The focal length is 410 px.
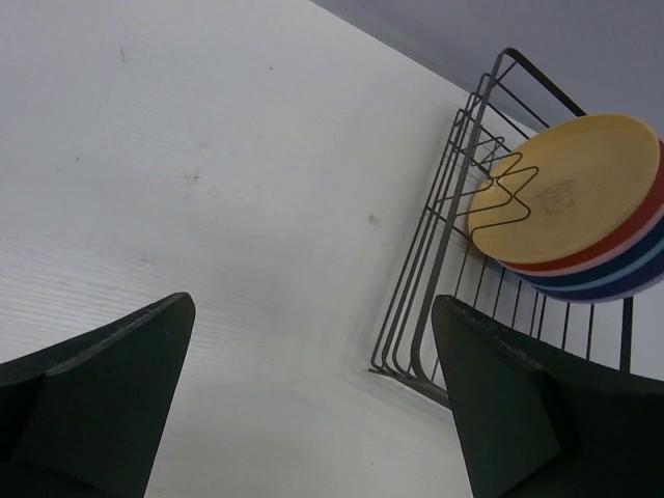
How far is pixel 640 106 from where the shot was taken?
609 millimetres

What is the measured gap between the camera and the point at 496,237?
460 millimetres

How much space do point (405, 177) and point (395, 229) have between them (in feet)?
0.236

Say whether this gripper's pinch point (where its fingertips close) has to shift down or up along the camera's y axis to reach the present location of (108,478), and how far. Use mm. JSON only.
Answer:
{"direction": "down", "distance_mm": 35}

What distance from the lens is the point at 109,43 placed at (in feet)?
1.217

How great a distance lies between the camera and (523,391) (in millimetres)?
81

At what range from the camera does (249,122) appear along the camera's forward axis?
16.29 inches

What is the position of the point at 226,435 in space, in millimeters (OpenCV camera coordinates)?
(-82, 145, 326)

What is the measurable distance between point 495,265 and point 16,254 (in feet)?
1.620

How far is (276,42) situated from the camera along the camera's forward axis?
0.458 m

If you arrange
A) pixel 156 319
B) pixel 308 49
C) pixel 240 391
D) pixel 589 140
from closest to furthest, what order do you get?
1. pixel 156 319
2. pixel 240 391
3. pixel 589 140
4. pixel 308 49

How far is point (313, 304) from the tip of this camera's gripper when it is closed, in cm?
24.3

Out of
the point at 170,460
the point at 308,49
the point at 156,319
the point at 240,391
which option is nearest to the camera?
the point at 156,319

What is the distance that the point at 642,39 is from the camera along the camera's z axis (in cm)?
51.5

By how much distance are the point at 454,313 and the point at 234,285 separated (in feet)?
0.872

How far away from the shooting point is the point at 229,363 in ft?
1.121

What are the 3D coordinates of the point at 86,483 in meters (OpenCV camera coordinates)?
(-0.051, 0.049, 0.085)

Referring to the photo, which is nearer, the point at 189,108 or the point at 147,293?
the point at 147,293

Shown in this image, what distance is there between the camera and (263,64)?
0.441 meters

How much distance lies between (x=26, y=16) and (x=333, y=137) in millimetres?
297

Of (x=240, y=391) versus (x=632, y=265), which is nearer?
(x=240, y=391)

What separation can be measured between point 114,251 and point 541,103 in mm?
642

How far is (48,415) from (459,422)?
10.5cm

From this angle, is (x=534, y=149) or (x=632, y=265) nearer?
(x=632, y=265)

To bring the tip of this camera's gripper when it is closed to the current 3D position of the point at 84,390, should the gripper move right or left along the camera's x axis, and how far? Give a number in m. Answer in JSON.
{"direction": "left", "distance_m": 0.045}

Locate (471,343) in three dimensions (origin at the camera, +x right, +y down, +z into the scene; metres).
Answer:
(0.039, 0.024, 0.110)

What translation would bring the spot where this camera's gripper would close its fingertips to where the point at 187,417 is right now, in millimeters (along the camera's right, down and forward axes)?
(-105, 110, 167)
